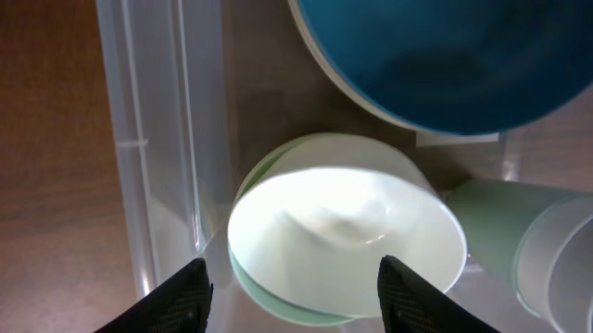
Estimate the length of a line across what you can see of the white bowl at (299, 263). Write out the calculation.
True span ≈ 12.6 cm
Opposite edges: (229, 222), (464, 261)
Apparent span = √((464 − 229)² + (261 − 222)²) = 238 px
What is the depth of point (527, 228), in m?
0.177
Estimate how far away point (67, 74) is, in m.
0.202
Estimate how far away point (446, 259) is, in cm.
16.3
